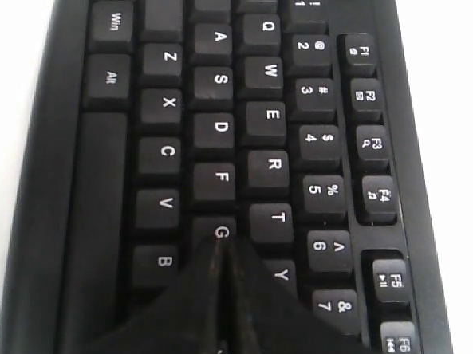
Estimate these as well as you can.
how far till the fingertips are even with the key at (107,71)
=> The remaining forward travel before the fingers are even with the key at (107,71) is 2.0 in.
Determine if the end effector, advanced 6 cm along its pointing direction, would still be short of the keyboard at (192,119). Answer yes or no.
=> No
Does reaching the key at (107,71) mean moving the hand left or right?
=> To bring the tool in line with the key at (107,71), nudge it left.
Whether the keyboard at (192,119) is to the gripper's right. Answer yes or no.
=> No
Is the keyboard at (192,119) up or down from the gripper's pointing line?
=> For pointing at the keyboard at (192,119), the required vertical shift in gripper coordinates is up.
